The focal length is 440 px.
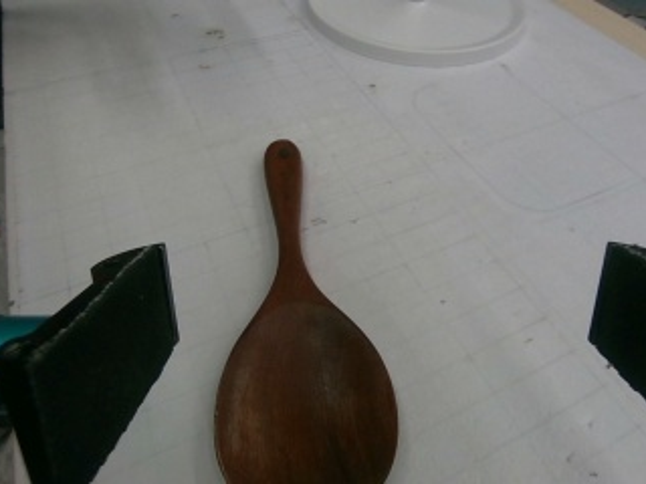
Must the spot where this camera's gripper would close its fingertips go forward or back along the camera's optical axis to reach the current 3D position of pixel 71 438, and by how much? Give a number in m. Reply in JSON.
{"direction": "back", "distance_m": 0.052}

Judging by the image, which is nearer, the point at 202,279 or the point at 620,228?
the point at 202,279

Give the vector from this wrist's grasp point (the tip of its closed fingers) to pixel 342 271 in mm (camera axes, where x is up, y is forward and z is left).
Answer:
(-7, 118, 2)

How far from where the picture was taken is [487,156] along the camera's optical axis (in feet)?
0.94

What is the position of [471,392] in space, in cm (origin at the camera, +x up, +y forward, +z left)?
(-6.6, 19.0, -6.5)

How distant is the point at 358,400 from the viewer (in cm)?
17.0

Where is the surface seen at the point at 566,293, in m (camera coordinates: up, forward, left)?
(-0.026, 0.221, -0.125)

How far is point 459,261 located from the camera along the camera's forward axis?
23.4cm

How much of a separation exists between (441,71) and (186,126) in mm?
203

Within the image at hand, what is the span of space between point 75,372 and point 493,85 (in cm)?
35.3

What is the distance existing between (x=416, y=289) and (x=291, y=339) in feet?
0.24

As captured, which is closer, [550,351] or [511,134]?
[550,351]

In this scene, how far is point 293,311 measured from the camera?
0.643 feet

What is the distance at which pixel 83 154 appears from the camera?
0.29 meters

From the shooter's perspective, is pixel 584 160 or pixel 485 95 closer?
pixel 584 160

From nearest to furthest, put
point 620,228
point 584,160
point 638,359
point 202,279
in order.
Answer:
point 638,359 < point 202,279 < point 620,228 < point 584,160

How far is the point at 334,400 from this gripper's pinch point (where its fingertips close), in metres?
0.08

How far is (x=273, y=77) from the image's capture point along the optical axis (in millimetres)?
343

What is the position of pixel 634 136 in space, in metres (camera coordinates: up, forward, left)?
(0.075, 0.301, -0.220)

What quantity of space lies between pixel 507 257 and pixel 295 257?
0.12m

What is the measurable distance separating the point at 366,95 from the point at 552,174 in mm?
142

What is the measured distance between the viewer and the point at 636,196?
0.26 m

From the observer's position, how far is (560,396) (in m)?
0.19

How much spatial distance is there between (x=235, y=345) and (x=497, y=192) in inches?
7.11

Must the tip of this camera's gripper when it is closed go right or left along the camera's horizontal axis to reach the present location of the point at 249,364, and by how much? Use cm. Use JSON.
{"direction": "left", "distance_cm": 4.2}

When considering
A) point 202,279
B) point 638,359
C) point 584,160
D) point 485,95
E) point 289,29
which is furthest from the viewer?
point 289,29

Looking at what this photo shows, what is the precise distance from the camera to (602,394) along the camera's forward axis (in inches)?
7.42
